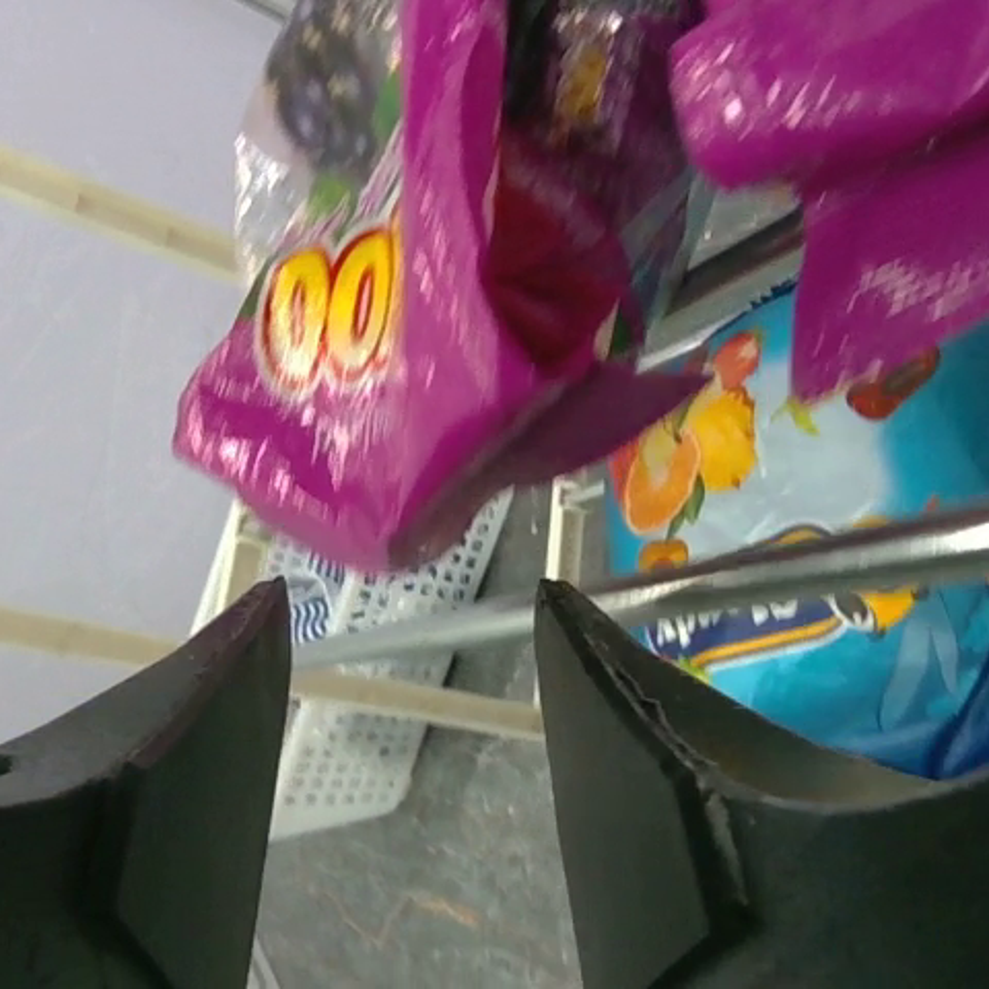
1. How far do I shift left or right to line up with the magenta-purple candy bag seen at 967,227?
48 mm to the right
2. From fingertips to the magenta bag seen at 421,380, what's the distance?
~48 mm
